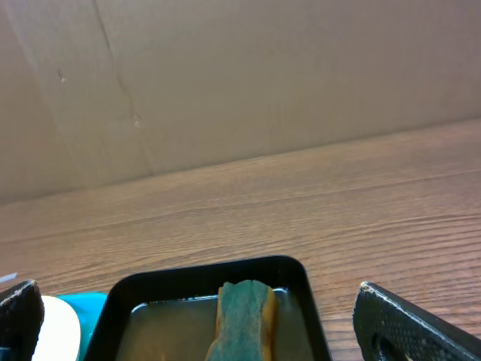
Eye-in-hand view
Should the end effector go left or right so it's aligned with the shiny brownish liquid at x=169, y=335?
left

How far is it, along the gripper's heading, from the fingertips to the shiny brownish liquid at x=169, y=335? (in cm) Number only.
14.3

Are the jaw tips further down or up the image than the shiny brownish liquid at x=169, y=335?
up

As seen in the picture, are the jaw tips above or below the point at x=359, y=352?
above

